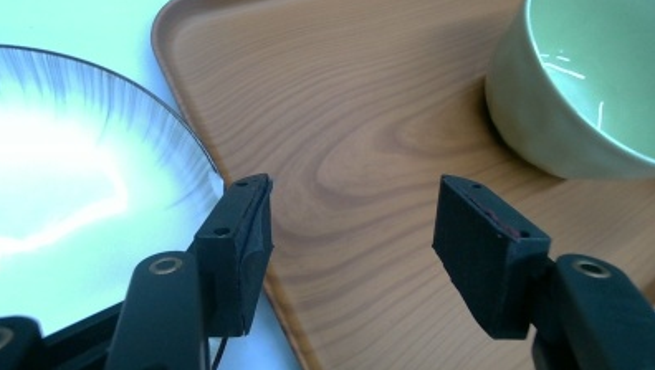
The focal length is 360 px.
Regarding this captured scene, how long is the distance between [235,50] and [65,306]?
14.6cm

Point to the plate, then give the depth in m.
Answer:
[60, 177], 0.151 m

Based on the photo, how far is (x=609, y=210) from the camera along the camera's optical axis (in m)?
0.23

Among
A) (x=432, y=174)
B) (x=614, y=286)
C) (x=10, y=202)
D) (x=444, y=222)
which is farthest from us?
(x=432, y=174)

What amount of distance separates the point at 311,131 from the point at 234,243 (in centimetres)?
12.8

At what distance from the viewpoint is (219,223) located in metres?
0.08

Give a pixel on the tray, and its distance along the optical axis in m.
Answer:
(366, 93), 0.210 m

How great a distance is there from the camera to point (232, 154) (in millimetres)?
177

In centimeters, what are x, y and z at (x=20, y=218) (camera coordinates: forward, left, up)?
(14.3, 12.6, -1.4)

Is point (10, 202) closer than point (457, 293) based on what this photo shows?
Yes

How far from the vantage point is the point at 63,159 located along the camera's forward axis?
0.15 metres

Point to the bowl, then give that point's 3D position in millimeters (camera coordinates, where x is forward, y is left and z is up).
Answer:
(579, 78), at (237, -165, 70)

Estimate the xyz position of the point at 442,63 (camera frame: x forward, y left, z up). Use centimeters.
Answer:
(23.3, -7.4, 7.9)

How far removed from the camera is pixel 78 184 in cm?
15.2

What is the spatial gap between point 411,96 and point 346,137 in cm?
5.3

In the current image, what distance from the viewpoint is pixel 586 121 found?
0.502 feet

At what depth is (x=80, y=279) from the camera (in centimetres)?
14.2

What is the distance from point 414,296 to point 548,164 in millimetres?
101

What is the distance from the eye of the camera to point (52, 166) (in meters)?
0.15

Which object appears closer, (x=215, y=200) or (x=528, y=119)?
(x=215, y=200)
